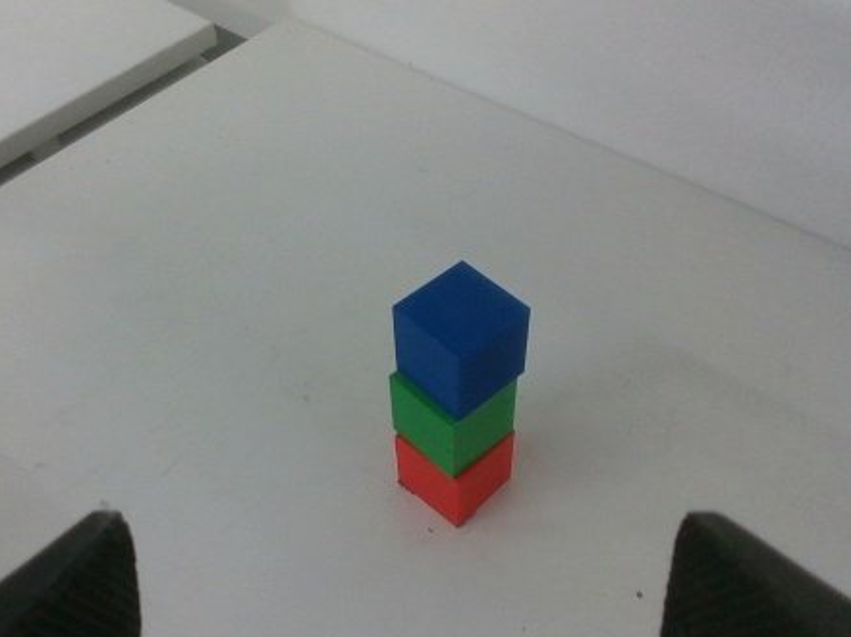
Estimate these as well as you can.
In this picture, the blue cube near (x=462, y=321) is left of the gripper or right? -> Right!
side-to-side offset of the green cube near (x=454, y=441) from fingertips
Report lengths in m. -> Should be 0.046m to the right.
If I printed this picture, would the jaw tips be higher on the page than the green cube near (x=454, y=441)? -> No.
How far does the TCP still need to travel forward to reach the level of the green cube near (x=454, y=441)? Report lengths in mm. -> Around 319mm to go.
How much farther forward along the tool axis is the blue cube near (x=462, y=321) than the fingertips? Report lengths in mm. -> Approx. 311mm.
